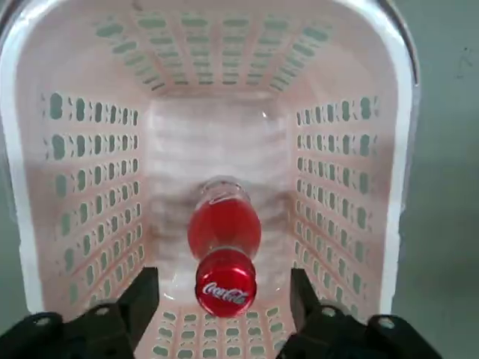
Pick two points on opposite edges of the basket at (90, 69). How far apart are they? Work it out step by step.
Physical size ≈ 19.0 cm
Opposite edges: (8, 159), (406, 159)
Size in the image = 406 - 8 = 398 px
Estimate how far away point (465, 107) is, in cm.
31.8
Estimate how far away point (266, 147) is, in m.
0.30
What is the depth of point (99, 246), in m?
0.21
